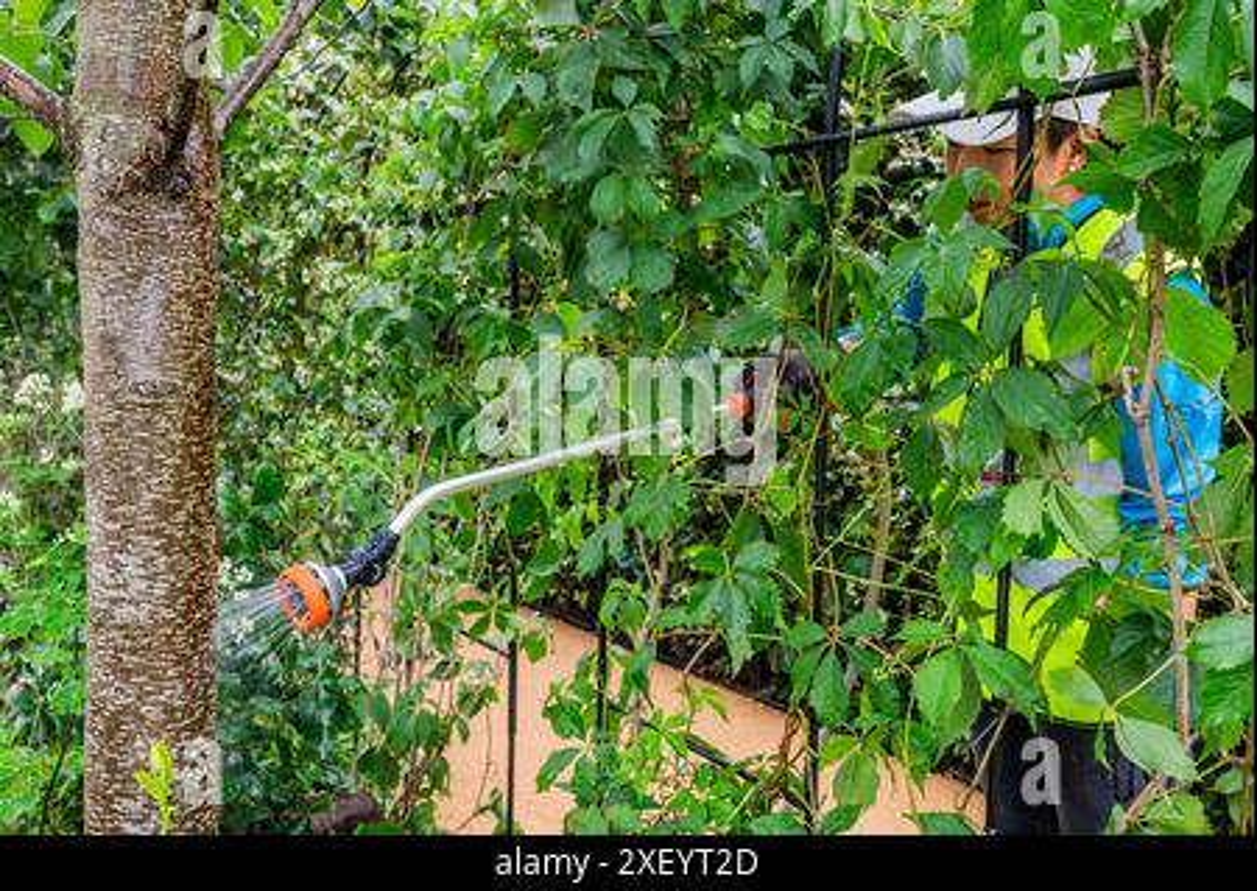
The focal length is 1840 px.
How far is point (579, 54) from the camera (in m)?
2.561
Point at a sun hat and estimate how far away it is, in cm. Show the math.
Pixel: (1009, 118)
Edge pixels: (892, 115), (1110, 93)
Apparent span = √((1110 - 892)² + (115 - 93)²) = 219 px
Actual span ≈ 29.1 cm
Distance = focal length × actual span / apparent span = 1840 × 29.1 / 219 = 244.5 cm
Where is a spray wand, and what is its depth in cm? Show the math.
Pixel: (372, 560)
Edge pixels: (283, 599), (803, 364)
Apparent span = √((803 - 283)² + (599 - 364)²) = 571 px
Actual span ≈ 69.2 cm
Distance = focal length × actual span / apparent span = 1840 × 69.2 / 571 = 223.0 cm
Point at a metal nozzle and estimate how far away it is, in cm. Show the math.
Pixel: (331, 582)
Edge pixels: (286, 610), (395, 543)
Apparent span = √((395 - 286)² + (610 - 543)²) = 128 px
Actual span ≈ 15.5 cm
Distance = focal length × actual span / apparent span = 1840 × 15.5 / 128 = 222.8 cm
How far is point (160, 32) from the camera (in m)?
2.255
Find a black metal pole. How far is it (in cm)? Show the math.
Pixel: (822, 437)
Edge pixels: (811, 822), (839, 46)
Apparent span = √((839 - 811)² + (822 - 46)²) = 777 px
Actual span ≈ 107.3 cm
Distance = focal length × actual span / apparent span = 1840 × 107.3 / 777 = 254.1 cm
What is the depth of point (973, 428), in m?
2.098
